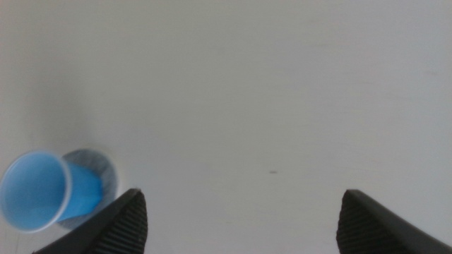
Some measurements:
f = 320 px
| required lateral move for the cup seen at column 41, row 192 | Left |
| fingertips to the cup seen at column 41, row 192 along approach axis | 17.2 centimeters |
